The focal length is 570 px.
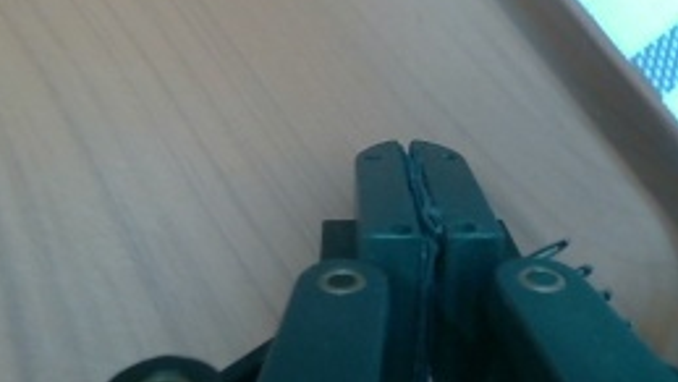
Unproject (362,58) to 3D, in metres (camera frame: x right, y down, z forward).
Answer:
(0.005, -0.029, 0.123)

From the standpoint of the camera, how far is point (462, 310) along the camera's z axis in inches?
2.94

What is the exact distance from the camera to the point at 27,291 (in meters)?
0.119

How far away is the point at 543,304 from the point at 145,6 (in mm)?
106

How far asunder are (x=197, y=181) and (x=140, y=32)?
3.7cm

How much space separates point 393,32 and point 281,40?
0.081 feet

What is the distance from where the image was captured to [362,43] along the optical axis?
4.84 inches

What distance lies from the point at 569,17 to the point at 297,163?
6.3 cm

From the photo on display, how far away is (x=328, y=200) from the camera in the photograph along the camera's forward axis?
119mm

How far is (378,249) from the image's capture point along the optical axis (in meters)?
0.076

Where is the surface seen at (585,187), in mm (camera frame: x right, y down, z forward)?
(51, -1, 116)

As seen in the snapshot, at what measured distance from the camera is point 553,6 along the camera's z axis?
0.374 ft

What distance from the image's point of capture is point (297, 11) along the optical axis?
4.91 inches

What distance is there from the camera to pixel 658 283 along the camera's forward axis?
0.112m

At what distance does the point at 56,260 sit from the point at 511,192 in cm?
9.5

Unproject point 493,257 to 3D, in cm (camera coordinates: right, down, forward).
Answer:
(2.0, 0.9, 7.4)

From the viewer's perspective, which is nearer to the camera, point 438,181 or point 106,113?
point 438,181

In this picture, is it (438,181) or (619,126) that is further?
(619,126)

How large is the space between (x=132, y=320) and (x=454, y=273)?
0.237 ft

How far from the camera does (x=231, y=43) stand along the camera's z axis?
12.4 cm

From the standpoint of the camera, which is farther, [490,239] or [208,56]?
[208,56]
